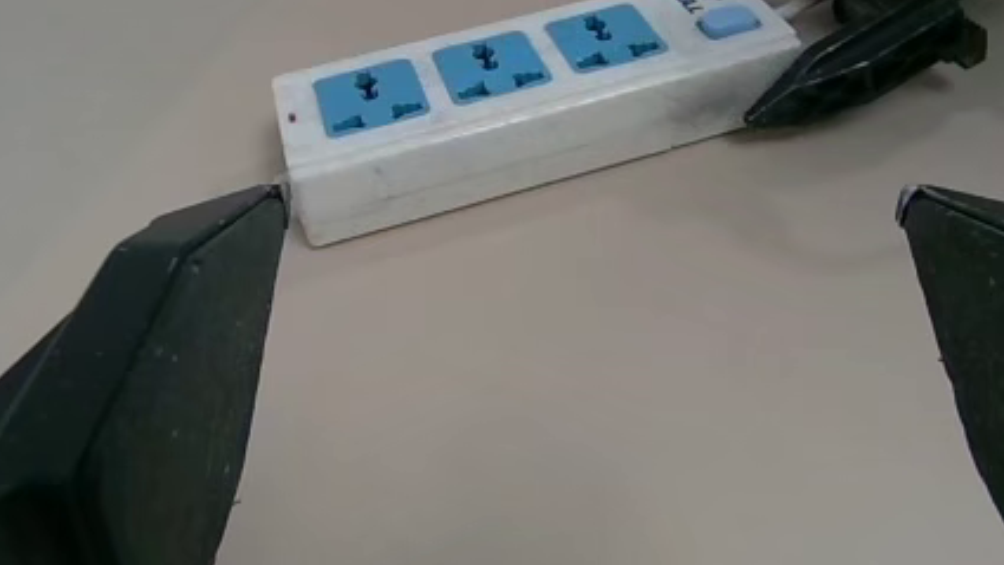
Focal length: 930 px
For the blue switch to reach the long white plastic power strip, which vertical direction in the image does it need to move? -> down
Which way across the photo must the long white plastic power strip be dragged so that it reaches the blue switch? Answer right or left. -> right
